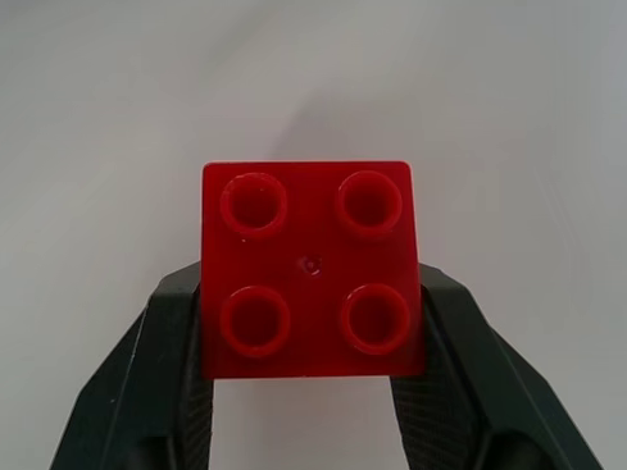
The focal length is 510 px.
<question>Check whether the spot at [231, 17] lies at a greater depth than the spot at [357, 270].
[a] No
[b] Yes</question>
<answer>b</answer>
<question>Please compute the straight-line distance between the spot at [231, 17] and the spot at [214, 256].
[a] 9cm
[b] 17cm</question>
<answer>a</answer>
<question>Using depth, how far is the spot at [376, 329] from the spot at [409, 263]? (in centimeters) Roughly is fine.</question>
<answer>1cm</answer>
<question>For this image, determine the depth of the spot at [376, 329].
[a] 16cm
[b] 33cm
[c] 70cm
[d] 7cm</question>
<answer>d</answer>
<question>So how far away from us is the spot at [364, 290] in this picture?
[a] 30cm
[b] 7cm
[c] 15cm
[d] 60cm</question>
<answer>b</answer>
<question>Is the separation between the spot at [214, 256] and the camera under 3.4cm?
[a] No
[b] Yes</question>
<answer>a</answer>
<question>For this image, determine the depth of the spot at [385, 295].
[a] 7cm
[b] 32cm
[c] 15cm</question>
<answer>a</answer>
